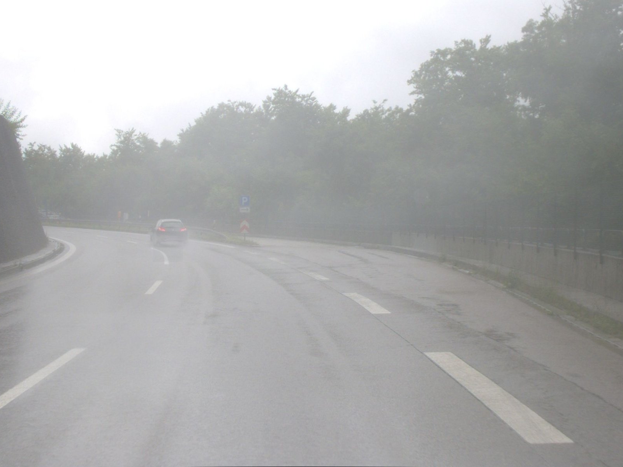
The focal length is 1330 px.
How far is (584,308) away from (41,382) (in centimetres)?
1095

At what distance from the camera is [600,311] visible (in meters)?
19.8

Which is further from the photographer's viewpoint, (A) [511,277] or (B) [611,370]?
(A) [511,277]

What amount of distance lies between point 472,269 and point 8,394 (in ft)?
99.7

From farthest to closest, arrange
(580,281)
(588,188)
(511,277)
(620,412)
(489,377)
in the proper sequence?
(588,188), (511,277), (580,281), (489,377), (620,412)

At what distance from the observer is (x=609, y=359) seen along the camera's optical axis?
14.1m

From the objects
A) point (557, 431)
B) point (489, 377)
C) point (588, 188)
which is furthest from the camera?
point (588, 188)

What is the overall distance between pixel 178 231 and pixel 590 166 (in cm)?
2614

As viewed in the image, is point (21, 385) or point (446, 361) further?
point (446, 361)

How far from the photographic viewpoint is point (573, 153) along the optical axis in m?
54.9

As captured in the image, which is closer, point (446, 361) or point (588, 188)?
point (446, 361)

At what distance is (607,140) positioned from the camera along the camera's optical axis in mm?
55137

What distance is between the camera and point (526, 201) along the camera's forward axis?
5553 cm

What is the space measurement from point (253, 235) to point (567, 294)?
51.4 metres

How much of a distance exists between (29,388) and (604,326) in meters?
9.20

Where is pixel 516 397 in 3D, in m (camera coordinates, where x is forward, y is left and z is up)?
(10.98, -1.69, -1.34)

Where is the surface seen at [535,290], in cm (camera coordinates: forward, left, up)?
(2672, -447, -112)

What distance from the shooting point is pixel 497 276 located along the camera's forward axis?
3418 cm

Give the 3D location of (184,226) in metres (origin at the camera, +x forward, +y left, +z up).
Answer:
(72.56, 6.89, 0.37)

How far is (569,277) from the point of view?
28.1m

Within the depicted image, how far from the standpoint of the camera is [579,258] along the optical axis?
26.8 metres

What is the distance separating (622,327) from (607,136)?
39028 mm

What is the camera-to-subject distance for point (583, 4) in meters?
70.6
